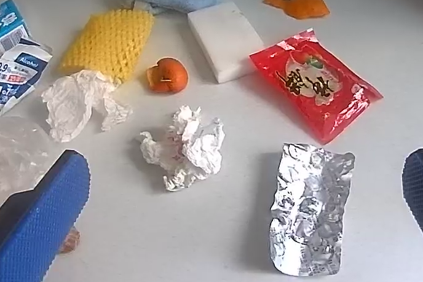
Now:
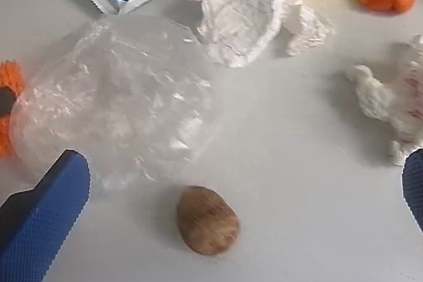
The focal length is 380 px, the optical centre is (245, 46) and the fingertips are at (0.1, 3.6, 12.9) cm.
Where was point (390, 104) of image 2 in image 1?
[159, 153]
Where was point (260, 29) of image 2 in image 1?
[80, 117]
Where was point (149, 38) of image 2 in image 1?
[14, 130]
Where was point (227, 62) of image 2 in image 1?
[60, 140]
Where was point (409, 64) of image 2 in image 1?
[169, 127]
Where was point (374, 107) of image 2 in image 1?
[150, 157]
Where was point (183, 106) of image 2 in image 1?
[36, 169]
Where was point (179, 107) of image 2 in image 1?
[33, 170]
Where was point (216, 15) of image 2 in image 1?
[55, 110]
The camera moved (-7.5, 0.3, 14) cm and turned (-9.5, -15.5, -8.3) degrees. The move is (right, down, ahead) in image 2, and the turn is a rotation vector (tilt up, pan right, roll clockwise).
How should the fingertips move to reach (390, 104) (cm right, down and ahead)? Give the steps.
In image 1: (159, 153)
Lens distortion: too large to triangulate
Depth by eye ≈ 19.5 cm
Right of the camera ≈ 8.0 cm
Down from the camera ≈ 3.1 cm
Offset = (right, down, depth) - fingertips = (8.0, 3.1, 19.5) - (0.1, 3.6, 12.9) = (7.9, -0.5, 6.6) cm
If I closed now, would that point be between the fingertips? no
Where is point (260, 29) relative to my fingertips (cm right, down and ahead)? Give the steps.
In image 1: (80, 117)
Lens distortion: too large to triangulate
Depth by eye ≈ 22.5 cm
Right of the camera = (x - centre x) × depth / focal length = (260 - 245) × 22.5 / 380 = 0.9 cm
Down from the camera = (y - centre y) × depth / focal length = (29 - 46) × 22.5 / 380 = -1.0 cm
Offset = (right, down, depth) - fingertips = (0.9, -1.0, 22.5) - (0.1, 3.6, 12.9) = (0.8, -4.6, 9.6) cm
If I closed now, would that point be between the fingertips? no
